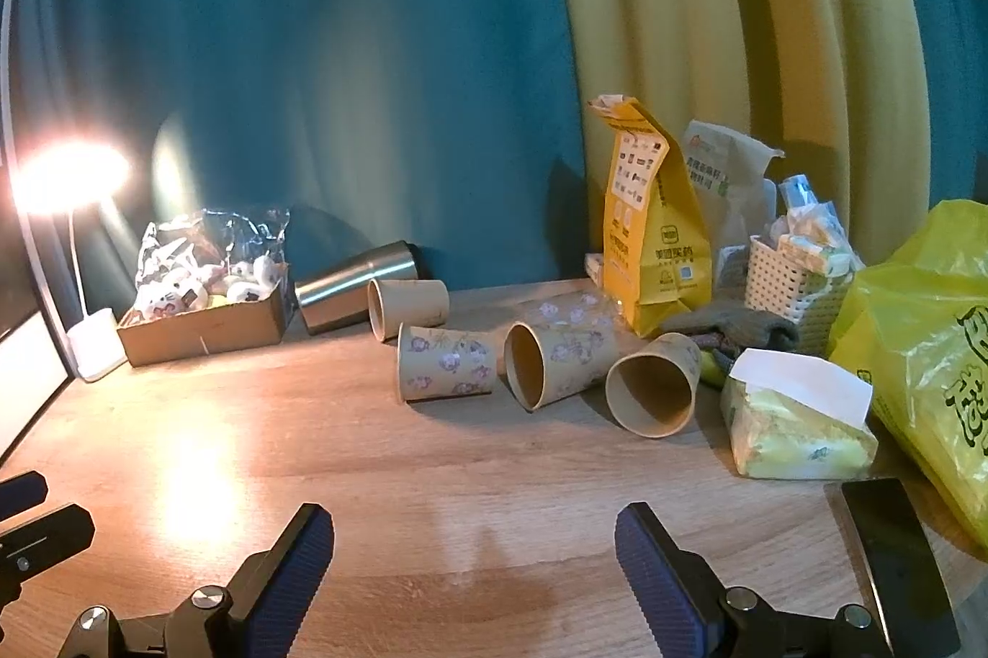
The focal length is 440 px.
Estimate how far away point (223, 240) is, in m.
0.517
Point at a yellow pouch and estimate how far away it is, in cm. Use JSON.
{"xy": [658, 255], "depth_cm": 42.5}
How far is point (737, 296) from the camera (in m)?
0.445
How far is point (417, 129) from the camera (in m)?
0.517
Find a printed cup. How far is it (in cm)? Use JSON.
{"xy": [438, 363], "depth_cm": 37.1}
